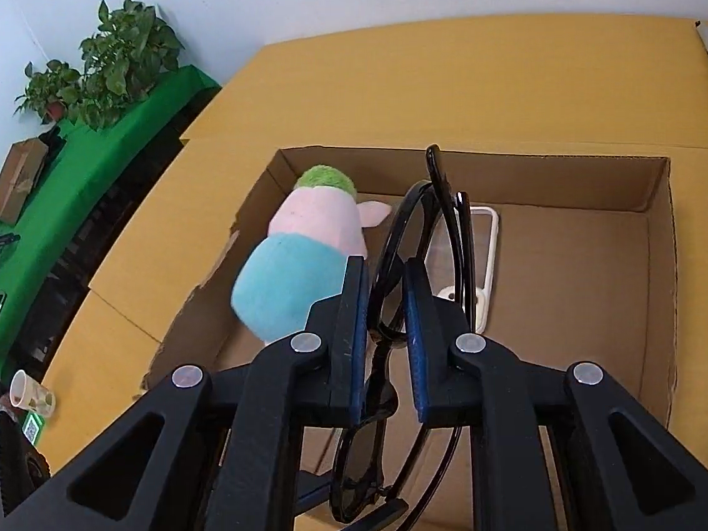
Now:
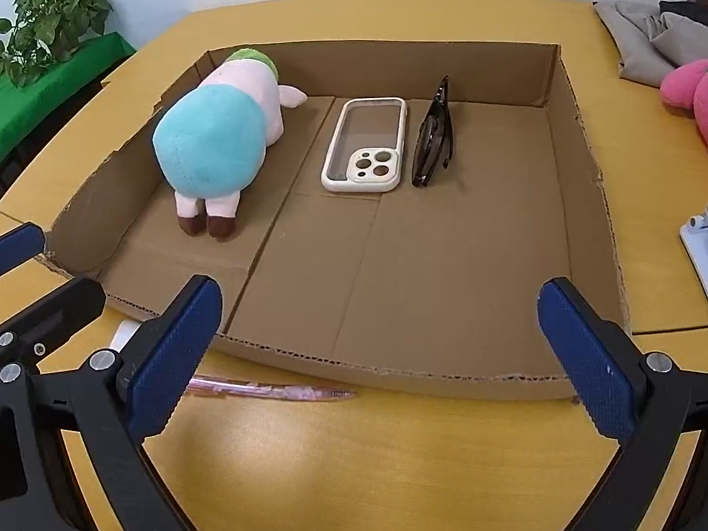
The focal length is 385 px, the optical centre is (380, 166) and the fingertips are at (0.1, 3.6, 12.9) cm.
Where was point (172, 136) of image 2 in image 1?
[252, 309]
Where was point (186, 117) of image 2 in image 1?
[263, 290]
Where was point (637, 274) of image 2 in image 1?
[694, 427]
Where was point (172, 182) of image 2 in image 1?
[254, 333]
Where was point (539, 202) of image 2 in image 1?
[622, 347]
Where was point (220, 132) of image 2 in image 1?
[298, 304]
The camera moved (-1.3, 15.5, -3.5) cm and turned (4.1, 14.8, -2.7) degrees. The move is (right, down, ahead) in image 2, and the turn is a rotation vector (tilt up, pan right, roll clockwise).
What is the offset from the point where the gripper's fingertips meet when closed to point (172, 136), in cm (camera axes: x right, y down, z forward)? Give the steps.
In image 1: (252, 309)
Lens distortion: too large to triangulate
Depth by eye ≈ 28.4 cm
Right of the camera ≈ -17.1 cm
Down from the camera ≈ -2.5 cm
Offset = (right, down, depth) - fingertips = (-17.1, -2.5, 28.4) - (0.1, 3.6, 12.9) = (-17.2, -6.1, 15.5) cm
Between the fingers? no
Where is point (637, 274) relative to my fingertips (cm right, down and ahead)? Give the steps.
In image 1: (694, 427)
Lens distortion: too large to triangulate
Depth by eye ≈ 25.6 cm
Right of the camera ≈ 21.2 cm
Down from the camera ≈ 8.9 cm
Offset = (right, down, depth) - fingertips = (21.2, 8.9, 25.6) - (0.1, 3.6, 12.9) = (21.1, 5.3, 12.7) cm
Between the fingers? no
